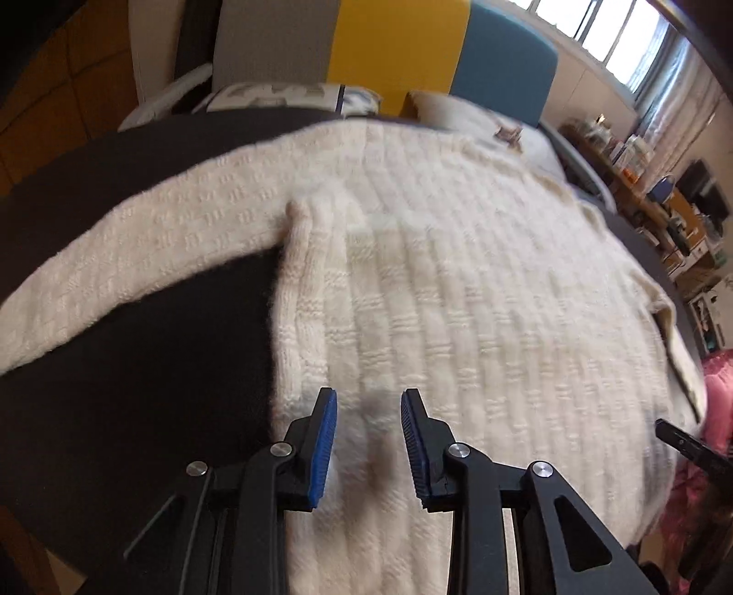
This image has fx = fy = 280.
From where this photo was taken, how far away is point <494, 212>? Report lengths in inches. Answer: 9.3 in
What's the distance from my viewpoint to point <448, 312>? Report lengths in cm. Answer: 16.7 cm
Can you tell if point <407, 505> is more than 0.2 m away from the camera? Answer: nope
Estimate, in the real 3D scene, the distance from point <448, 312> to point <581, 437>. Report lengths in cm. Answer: 14.0 cm
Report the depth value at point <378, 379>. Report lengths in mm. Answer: 143 mm
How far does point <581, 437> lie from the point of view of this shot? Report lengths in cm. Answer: 14.6 cm
